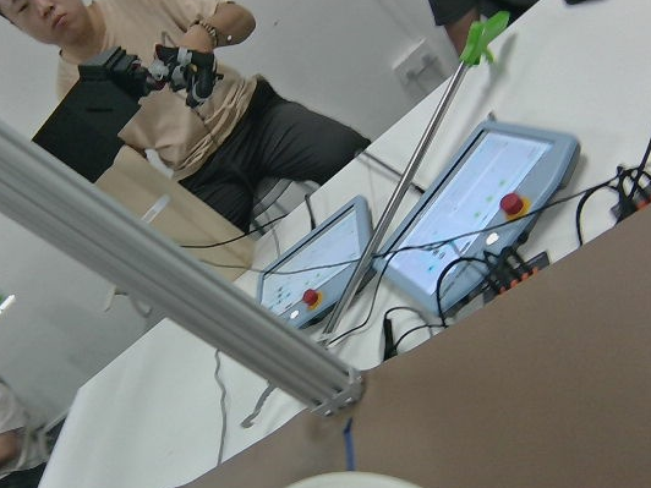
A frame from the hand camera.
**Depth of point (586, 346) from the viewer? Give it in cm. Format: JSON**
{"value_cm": 48.5}

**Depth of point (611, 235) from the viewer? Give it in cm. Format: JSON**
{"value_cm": 53.0}

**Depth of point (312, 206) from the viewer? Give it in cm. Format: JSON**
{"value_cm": 127.4}

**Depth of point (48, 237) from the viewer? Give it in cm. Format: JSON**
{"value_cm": 49.4}

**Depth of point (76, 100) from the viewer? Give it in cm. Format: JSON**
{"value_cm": 108.4}

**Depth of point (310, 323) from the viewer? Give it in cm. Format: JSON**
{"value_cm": 99.1}

